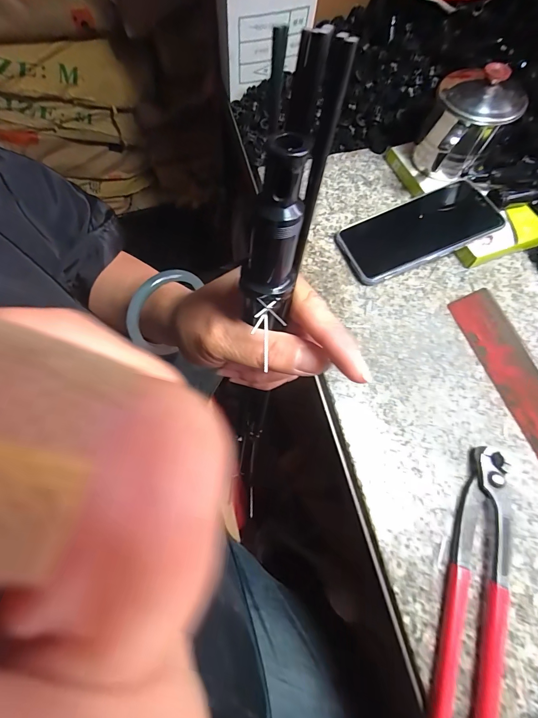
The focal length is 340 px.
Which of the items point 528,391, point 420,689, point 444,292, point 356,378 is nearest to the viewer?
point 356,378

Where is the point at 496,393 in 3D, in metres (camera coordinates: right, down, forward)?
(0.208, 0.023, 0.339)

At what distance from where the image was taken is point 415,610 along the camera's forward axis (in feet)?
0.944

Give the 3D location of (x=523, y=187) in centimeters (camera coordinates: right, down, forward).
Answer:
(26.9, -19.1, 36.0)

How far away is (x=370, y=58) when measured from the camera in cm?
42.4

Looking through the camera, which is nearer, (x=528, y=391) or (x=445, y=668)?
(x=445, y=668)

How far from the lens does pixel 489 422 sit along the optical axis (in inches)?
13.01

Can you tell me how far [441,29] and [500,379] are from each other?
1.432 feet

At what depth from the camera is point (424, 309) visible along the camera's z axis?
360 millimetres

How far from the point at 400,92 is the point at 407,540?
509mm

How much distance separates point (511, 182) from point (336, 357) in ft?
1.204

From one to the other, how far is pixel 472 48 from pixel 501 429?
491 mm

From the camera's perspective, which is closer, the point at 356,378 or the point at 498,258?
the point at 356,378

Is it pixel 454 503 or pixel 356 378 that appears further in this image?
pixel 454 503

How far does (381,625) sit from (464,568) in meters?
0.259

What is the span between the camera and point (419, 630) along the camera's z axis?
0.935 feet

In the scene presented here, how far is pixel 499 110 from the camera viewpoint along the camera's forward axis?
0.309 m

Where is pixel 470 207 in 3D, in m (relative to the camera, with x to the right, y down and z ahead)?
(0.248, -0.196, 0.417)

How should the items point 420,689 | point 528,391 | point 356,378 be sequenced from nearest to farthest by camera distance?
point 356,378
point 420,689
point 528,391

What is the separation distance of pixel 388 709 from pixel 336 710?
6.8 cm

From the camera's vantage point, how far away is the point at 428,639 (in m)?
0.284

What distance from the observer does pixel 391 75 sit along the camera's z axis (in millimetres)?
410

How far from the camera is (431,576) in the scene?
0.294m
